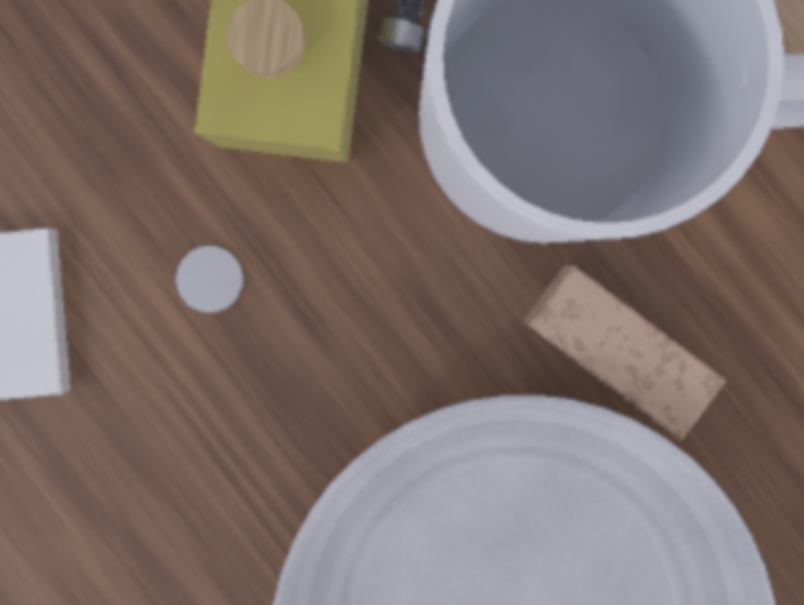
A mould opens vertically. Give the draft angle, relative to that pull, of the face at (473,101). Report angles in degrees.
around 90°
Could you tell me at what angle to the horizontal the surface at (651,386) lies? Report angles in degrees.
around 0°
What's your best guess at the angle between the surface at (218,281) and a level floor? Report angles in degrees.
around 0°
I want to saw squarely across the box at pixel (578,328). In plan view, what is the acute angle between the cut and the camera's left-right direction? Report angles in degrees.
around 50°
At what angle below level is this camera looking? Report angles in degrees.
around 88°
